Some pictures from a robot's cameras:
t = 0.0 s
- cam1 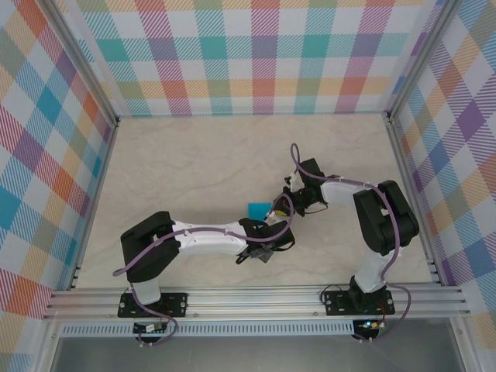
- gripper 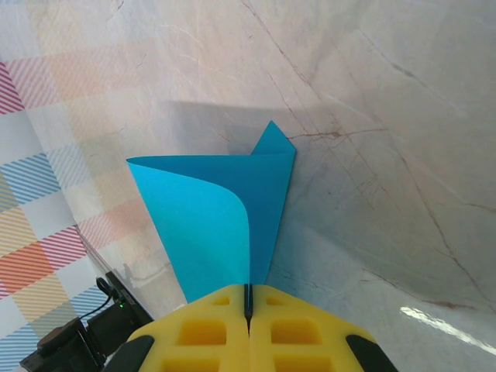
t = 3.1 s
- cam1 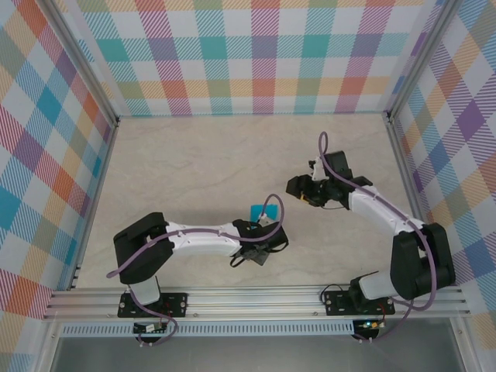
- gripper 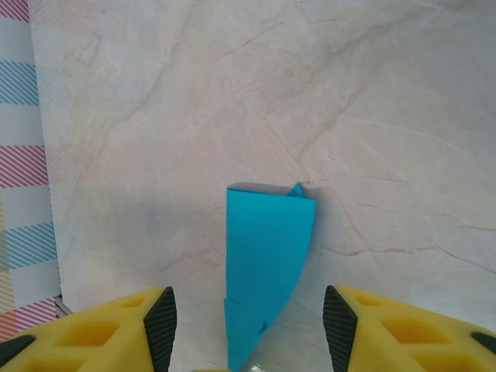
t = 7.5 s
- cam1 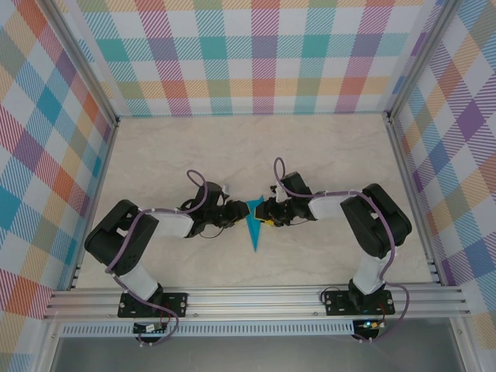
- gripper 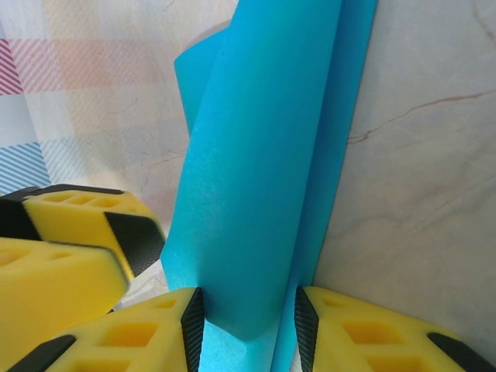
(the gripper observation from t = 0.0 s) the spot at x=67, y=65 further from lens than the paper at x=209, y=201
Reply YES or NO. YES
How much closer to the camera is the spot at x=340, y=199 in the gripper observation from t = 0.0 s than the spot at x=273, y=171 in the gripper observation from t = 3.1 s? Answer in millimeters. 133 millimetres
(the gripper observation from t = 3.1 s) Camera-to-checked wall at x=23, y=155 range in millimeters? Roughly 645 millimetres
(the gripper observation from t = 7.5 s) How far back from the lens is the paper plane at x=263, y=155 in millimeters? Roughly 67 millimetres
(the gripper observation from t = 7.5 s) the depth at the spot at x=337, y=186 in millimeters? Roughly 73 millimetres
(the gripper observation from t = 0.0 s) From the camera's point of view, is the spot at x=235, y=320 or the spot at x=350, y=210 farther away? The spot at x=350, y=210
